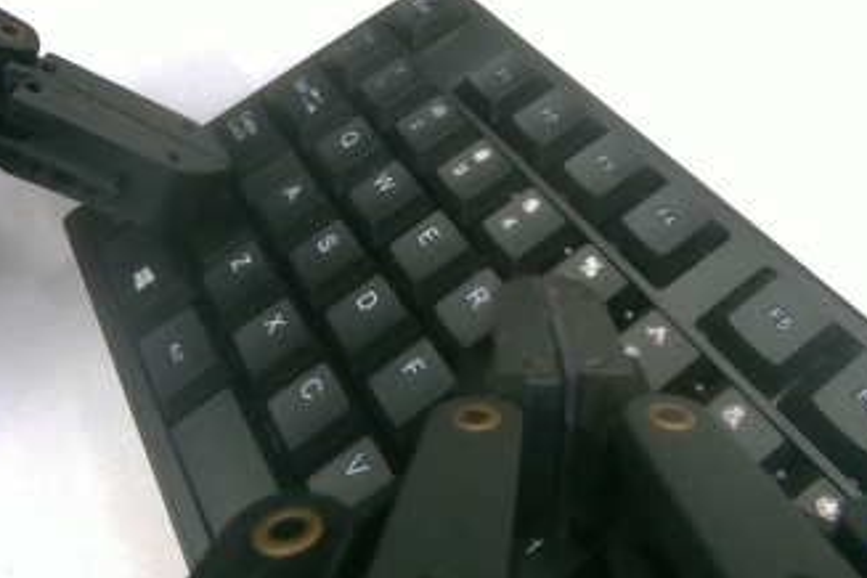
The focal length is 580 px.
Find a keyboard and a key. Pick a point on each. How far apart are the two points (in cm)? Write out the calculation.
Keyboard: pixel (441, 176), depth ≈ 13.1 cm
Key: pixel (186, 372), depth ≈ 12.2 cm
Gap in the image plane ≈ 6.9 cm
Depth gap = 13.1 − 12.2 = 0.9 cm
Total distance = √(gap in the image plane² + depth gap²) = √(6.9² + 0.9²) = 7.0 cm
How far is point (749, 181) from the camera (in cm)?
14.4
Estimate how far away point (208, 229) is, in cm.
13.9
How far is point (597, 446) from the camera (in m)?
0.075
